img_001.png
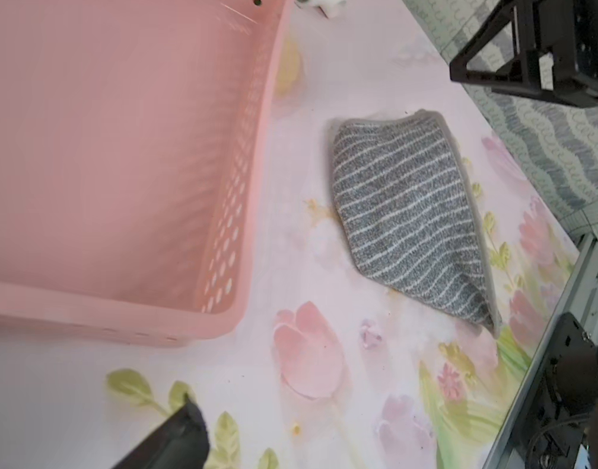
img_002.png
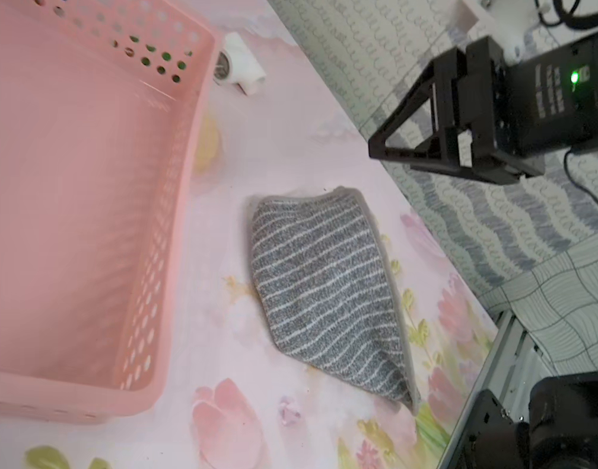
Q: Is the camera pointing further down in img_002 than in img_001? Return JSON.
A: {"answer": "no"}
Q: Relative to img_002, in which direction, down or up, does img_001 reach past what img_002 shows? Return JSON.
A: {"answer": "down"}
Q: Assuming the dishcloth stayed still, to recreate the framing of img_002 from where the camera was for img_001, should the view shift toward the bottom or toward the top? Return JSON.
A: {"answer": "toward the top"}
